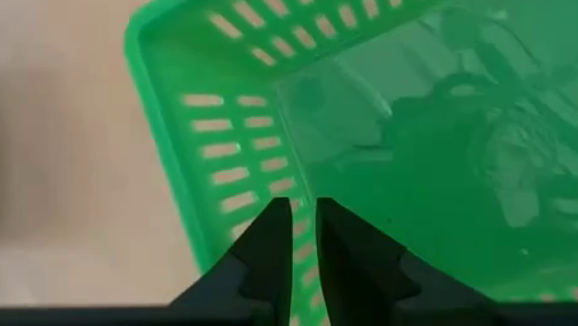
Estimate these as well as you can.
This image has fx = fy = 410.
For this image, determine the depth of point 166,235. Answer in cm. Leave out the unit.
15.5
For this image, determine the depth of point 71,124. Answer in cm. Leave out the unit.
16.8
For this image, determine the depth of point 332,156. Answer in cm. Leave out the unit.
13.5
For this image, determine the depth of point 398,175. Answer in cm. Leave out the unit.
12.8
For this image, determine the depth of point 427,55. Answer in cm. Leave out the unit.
12.3
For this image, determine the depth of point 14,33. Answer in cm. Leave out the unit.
17.7
